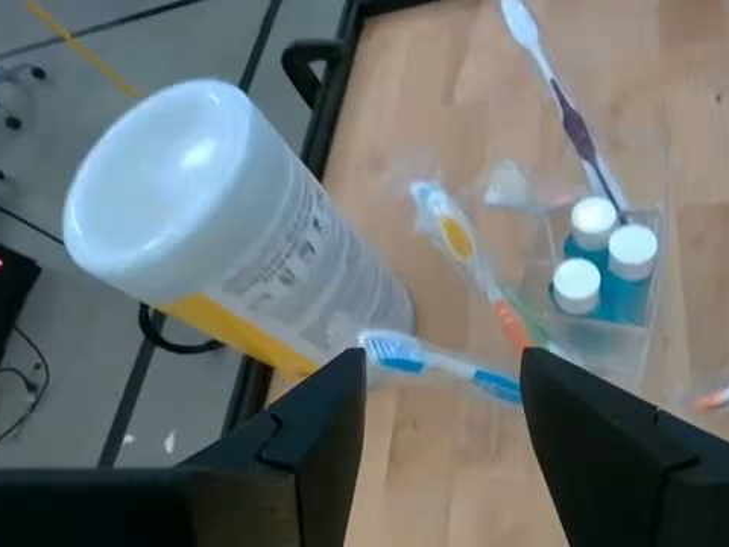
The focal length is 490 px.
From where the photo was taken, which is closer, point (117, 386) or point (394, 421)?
point (394, 421)

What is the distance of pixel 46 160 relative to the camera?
2.541 metres

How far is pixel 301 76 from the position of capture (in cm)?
55.8

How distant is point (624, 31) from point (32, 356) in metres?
2.165

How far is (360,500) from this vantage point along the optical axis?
0.332 m

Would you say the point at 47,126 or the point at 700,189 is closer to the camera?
the point at 700,189

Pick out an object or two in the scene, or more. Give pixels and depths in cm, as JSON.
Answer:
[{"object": "blue toothbrush", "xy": [438, 365], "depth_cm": 20.9}]

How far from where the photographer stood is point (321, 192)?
0.257 meters

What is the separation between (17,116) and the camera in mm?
2904

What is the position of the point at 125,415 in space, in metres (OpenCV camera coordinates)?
(-0.751, 0.448, 1.586)

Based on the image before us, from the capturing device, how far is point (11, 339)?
6.641 ft

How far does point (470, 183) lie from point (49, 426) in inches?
72.21

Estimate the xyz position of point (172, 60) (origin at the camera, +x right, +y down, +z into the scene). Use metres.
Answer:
(-0.936, -1.044, 2.464)

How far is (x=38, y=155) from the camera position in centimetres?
259.5

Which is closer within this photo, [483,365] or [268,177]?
[268,177]

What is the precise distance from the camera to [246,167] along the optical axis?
205mm

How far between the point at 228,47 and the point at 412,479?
7.863 ft

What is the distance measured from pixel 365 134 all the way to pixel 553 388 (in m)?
0.434
